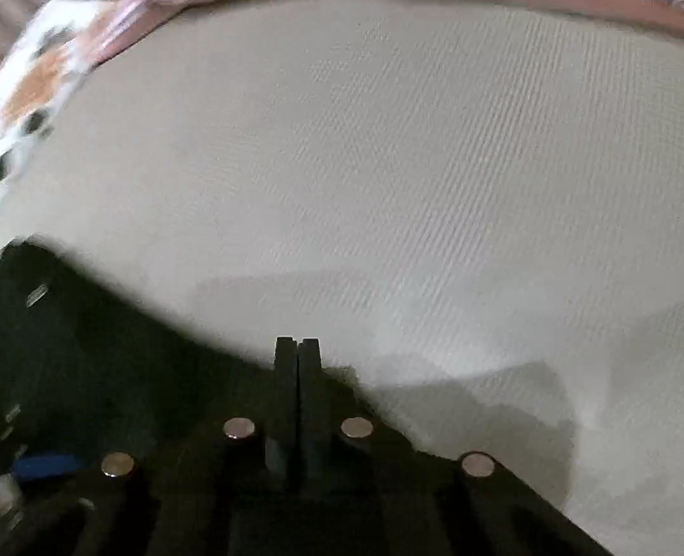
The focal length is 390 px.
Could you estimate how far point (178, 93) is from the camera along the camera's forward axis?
321 millimetres

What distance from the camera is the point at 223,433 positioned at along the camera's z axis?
0.078m

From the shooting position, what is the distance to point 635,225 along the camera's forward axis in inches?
5.50

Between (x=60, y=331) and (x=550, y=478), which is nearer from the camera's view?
(x=550, y=478)

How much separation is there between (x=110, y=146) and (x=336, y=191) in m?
0.284

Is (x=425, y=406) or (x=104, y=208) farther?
(x=104, y=208)

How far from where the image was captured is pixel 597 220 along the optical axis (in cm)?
14.8

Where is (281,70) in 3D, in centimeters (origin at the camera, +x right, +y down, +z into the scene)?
(-4.3, -15.8, 26.8)

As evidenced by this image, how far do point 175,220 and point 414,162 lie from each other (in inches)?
6.36

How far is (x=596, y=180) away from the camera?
6.04 inches

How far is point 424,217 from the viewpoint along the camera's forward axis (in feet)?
0.596

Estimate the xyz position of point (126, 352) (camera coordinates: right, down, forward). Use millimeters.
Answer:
(-116, 43, 190)

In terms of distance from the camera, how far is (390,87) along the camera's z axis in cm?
21.9

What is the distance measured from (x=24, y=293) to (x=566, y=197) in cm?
33.7

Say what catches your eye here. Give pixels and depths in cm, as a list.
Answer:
- mattress [427, 174]: 18.9 cm
- pants [77, 345]: 19.5 cm
- floral cushion [7, 117]: 46.1 cm

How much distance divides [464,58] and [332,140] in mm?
99

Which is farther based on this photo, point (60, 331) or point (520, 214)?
point (60, 331)

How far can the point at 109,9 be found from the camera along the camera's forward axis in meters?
0.479
